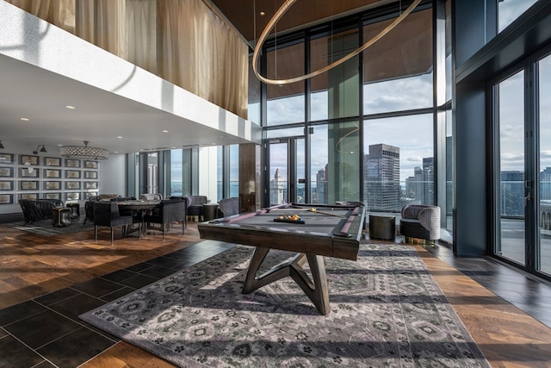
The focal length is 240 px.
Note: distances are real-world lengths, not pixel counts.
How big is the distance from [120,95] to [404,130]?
603 cm

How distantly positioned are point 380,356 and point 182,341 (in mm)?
1483

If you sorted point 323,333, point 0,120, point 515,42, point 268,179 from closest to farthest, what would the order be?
point 323,333 < point 515,42 < point 0,120 < point 268,179

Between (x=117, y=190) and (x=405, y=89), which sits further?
(x=117, y=190)

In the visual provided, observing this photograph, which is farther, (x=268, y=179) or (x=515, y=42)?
(x=268, y=179)

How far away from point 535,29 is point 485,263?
3147 mm

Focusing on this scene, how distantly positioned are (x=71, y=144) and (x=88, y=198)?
92.2 inches

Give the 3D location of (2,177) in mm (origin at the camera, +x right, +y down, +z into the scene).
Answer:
(-8425, -186, 7285)

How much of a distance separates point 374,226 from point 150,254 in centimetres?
454

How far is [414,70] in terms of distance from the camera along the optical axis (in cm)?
592

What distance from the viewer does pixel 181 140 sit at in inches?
266

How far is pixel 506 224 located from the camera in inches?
148

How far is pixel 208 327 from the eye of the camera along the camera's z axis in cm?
201

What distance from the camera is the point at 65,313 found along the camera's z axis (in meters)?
2.26

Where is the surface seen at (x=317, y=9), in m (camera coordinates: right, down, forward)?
(1.02, -4.26, 5.77)

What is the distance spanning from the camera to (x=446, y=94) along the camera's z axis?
211 inches

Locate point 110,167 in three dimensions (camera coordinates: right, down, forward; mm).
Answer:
(-7242, -719, 10383)

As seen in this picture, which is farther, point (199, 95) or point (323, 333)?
point (199, 95)

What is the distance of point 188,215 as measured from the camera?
7.56 meters

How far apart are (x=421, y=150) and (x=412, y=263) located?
325 centimetres

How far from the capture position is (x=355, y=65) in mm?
6348

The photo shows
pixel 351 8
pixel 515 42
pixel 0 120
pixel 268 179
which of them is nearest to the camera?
pixel 515 42

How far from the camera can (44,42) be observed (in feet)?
8.47
